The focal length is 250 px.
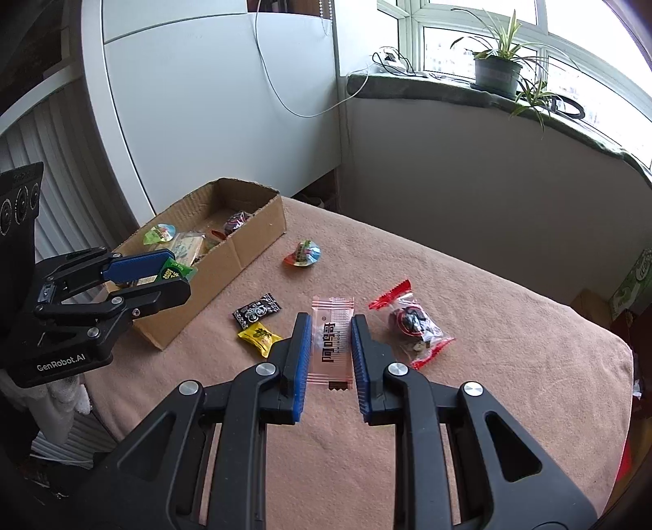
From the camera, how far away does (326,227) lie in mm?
366

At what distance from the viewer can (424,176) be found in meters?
0.68

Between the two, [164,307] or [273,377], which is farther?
[164,307]

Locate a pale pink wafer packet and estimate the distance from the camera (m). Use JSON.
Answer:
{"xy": [331, 338], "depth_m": 0.117}

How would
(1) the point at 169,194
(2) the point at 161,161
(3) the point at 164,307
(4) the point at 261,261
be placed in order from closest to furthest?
(3) the point at 164,307
(4) the point at 261,261
(2) the point at 161,161
(1) the point at 169,194

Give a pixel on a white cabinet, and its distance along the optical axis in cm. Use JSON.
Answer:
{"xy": [212, 102], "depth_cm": 38.8}

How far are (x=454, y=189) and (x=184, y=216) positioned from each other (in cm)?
67.6

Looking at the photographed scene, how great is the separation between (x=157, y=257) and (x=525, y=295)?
39.3 centimetres

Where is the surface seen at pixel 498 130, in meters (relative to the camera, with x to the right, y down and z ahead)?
(0.426, -0.319, 0.459)

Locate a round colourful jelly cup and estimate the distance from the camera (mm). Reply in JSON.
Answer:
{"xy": [304, 253], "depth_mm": 307}

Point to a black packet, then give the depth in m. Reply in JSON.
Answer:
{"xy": [257, 314], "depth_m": 0.258}

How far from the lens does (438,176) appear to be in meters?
0.65

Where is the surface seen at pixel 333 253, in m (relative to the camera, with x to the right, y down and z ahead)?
(0.008, -0.006, 0.328)

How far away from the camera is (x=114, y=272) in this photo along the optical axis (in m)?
0.13

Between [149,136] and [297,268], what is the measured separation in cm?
35.0

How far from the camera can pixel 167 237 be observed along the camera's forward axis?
296 millimetres

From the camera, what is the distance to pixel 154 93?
0.28 metres

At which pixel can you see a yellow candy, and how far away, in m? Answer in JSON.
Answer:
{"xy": [260, 336], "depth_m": 0.236}

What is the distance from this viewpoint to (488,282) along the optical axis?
270 millimetres

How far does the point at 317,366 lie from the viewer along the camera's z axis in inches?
4.33

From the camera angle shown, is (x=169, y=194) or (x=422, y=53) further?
(x=422, y=53)

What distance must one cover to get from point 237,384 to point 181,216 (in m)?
0.38
